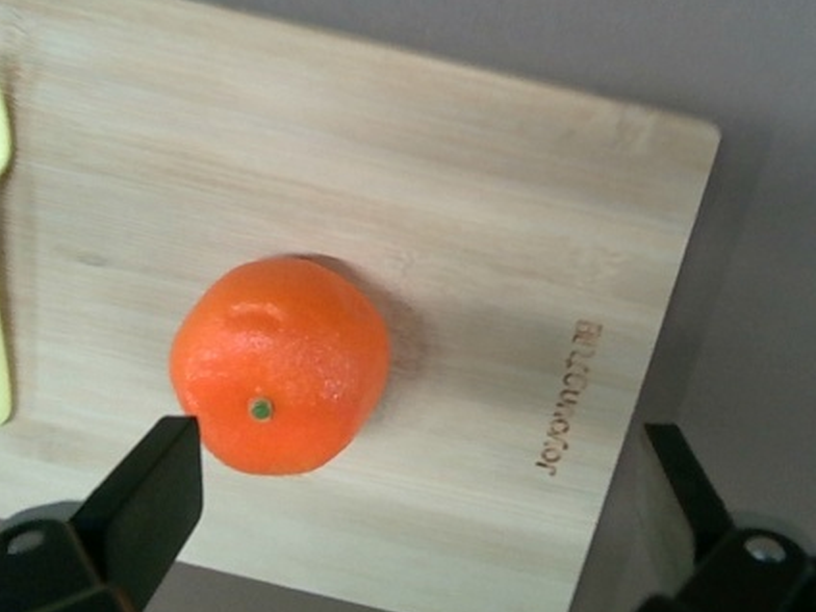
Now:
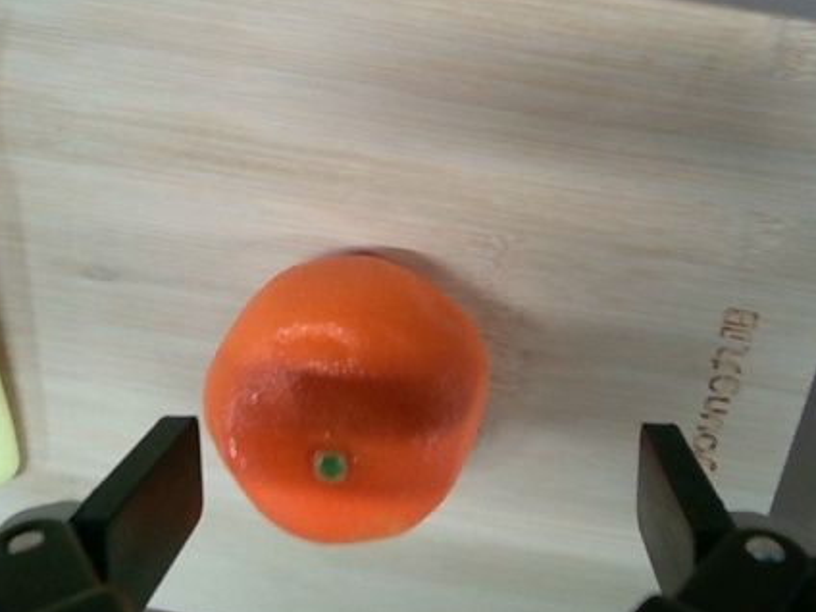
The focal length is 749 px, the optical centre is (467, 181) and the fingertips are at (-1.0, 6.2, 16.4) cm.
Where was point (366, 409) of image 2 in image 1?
[291, 369]
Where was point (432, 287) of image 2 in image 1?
[352, 288]
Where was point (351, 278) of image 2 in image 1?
[289, 274]
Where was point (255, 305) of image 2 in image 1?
[213, 290]
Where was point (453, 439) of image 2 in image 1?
[356, 400]
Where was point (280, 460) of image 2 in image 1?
[222, 404]
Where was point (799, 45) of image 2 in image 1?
[635, 125]
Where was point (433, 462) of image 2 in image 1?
[339, 415]
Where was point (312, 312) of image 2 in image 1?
[257, 296]
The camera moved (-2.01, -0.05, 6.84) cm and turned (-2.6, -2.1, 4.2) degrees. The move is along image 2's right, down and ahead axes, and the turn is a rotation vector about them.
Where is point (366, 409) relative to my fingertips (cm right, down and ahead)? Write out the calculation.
Match in image 1: (291, 369)
Lens distortion: small
Corrected for the turn = (291, 369) rotated by (2.6, 2.1, -4.2) degrees = (334, 343)
Parallax in y = 343 - 409 = -66 px
Pixels from centre = 343 - 181 = 162 px
Depth = (focal length * move down - pixels from centre * move ahead) / parallax = (749 * (-0.05) - 162 * 6.84) / (-66) = (-37.45 - 1108.08) / (-66) = -1145.53 / (-66) = 17.4 cm
Right of the camera = (x - centre x) * depth / focal length = (366 - 467) * 17.4 / 749 = -2.3 cm
Down from the camera = (y - centre y) * depth / focal length = (409 - 181) * 17.4 / 749 = 5.3 cm
Offset = (right, down, depth) - fingertips = (-2.3, 5.3, 17.4) - (-1.0, 6.2, 16.4) = (-1.3, -0.9, 1.0) cm
Would the fingertips close on that exact spot? maybe
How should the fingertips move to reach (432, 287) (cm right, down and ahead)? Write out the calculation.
Match in image 1: (352, 288)
Lens distortion: small
Corrected for the turn = (352, 288) rotated by (2.6, 2.1, -4.2) degrees = (387, 260)
Parallax in x = 387 - 432 = -45 px
Pixels from centre = 387 - 467 = -80 px
Depth = (focal length * move right - pixels from centre * move ahead) / parallax = (749 * (-2.01) - (-80) * 6.84) / (-45) = (-1505.49 - (-547.2)) / (-45) = -958.29 / (-45) = 21.3 cm
Right of the camera = (x - centre x) * depth / focal length = (432 - 467) * 21.3 / 749 = -1.0 cm
Down from the camera = (y - centre y) * depth / focal length = (287 - 181) * 21.3 / 749 = 3.0 cm
Offset = (right, down, depth) - fingertips = (-1.0, 3.0, 21.3) - (-1.0, 6.2, 16.4) = (0.0, -3.2, 4.9) cm
Would the fingertips close on that exact spot? no
